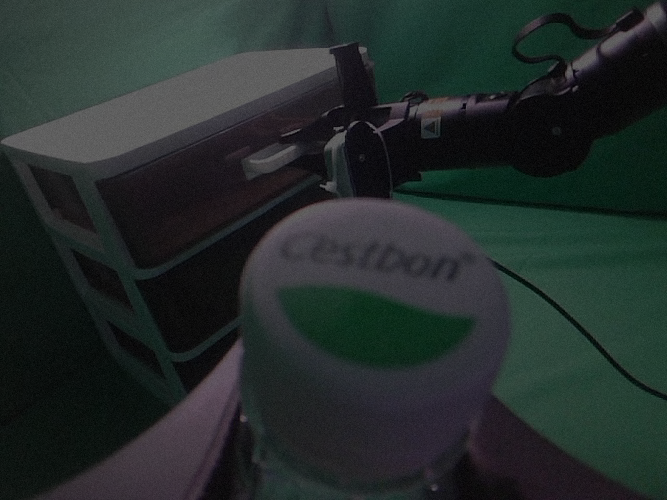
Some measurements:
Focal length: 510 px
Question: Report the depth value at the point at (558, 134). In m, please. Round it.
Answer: 0.35 meters.

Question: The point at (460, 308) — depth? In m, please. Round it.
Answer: 0.06 meters.

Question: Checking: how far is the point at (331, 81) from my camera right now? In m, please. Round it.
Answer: 0.54 meters.

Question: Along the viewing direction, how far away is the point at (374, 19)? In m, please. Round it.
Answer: 0.76 meters.

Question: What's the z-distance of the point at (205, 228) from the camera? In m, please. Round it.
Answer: 0.46 meters.

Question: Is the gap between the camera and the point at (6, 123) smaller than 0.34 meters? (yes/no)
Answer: No.

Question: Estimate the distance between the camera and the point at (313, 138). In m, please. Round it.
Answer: 0.47 meters.

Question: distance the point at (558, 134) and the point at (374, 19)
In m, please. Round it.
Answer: 0.49 meters.

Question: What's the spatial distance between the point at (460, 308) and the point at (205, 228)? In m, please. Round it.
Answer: 0.42 meters.

